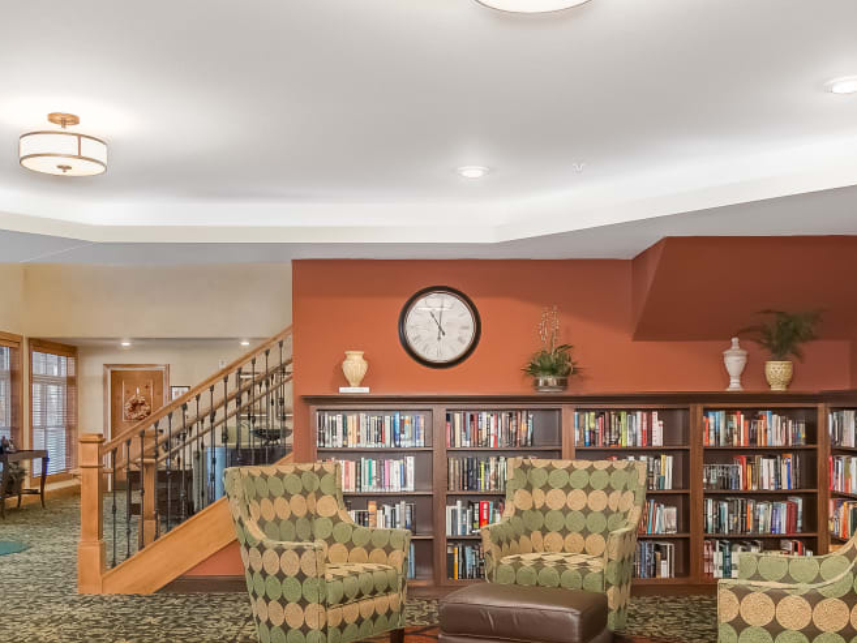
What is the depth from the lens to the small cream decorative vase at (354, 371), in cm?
710.5
